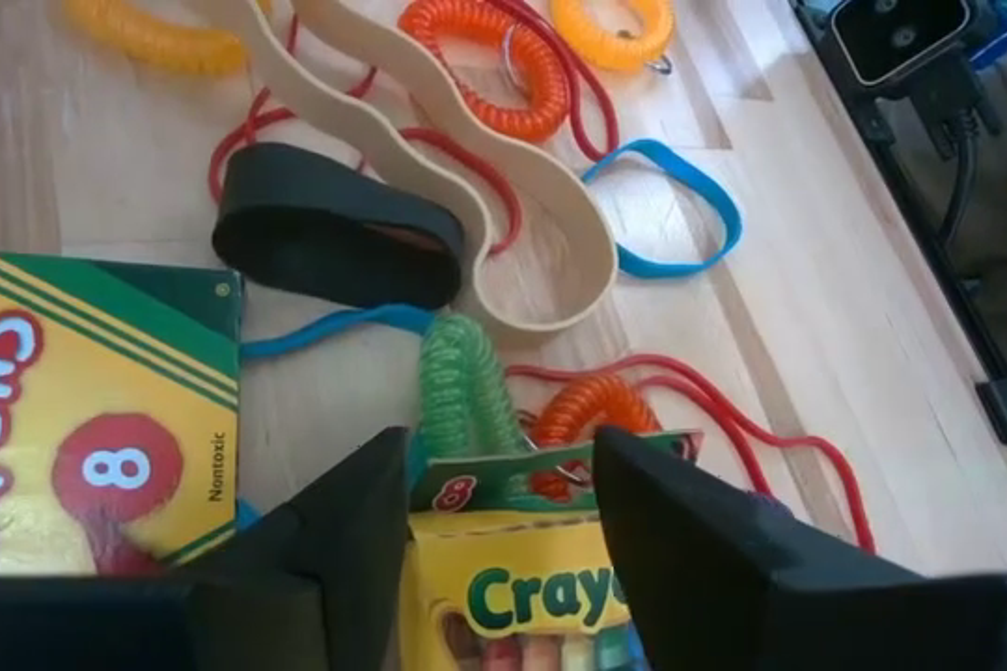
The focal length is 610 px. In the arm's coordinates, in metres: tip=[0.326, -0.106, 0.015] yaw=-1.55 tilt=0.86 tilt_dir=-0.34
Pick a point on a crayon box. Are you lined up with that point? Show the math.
Crayon box: at (543, 558)
Spot straight below the gripper: (496, 453)
Gap right in the image ≈ 0.009 m
Gap up in the image ≈ -0.018 m
Image right, in the arm's axes = (cos(yaw), sin(yaw)) = (cos(-1.55), sin(-1.55)) = (0.021, -1.000)
Image up, in the arm's axes = (-sin(yaw), cos(yaw)) = (1.000, 0.021)
Move = gap right × image right + gap up × image up = 0.009 × (0.021, -1.000) + (-0.018) × (1.000, 0.021) = (-0.018, -0.009) m
New position = tip + move = (0.326, -0.106) + (-0.018, -0.009) = (0.308, -0.115) m
Distance to move = √((-0.018)² + (-0.009)²) = 0.02012 m
Lined up (within 0.02 m)? 0.02012 ≥ 0.02, so no
